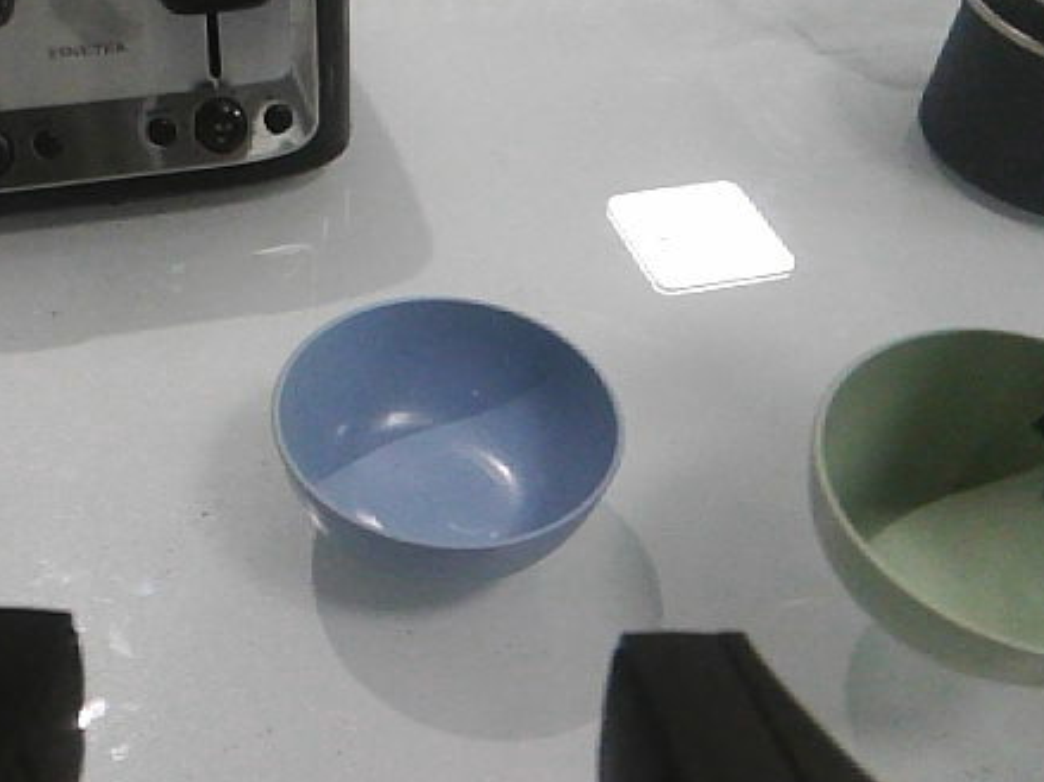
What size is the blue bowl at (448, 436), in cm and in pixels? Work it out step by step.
Physical size: about 13.1 cm
Edge pixels: (277, 438), (619, 438)
Apparent size = 619 - 277 = 342 px
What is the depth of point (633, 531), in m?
0.48
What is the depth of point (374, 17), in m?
0.78
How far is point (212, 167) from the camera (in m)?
0.60
